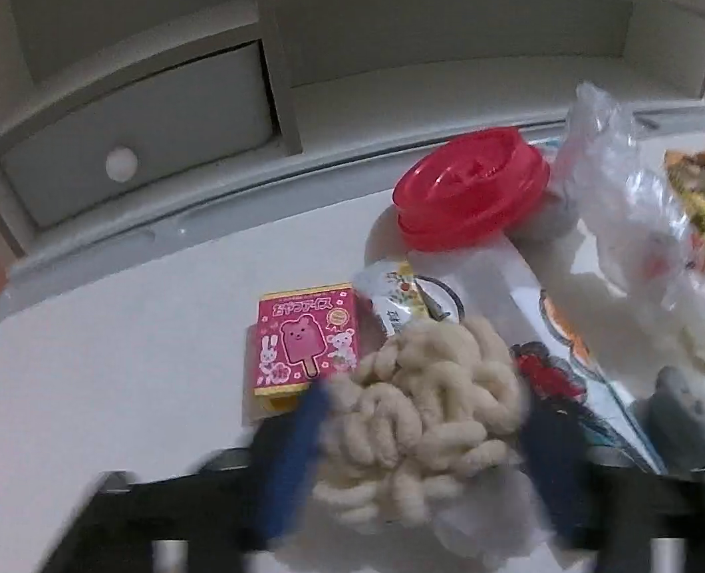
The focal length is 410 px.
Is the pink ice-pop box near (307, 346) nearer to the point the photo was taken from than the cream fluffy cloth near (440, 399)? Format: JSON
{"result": false}

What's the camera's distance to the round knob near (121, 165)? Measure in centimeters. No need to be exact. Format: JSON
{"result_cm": 25}

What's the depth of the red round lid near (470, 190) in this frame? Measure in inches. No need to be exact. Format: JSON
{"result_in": 7}

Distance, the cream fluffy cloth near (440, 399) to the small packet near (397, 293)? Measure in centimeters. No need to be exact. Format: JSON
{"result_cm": 7}

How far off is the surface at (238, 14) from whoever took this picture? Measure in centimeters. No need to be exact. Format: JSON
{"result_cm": 24}

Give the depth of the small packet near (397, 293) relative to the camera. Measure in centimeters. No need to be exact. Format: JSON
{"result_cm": 17}

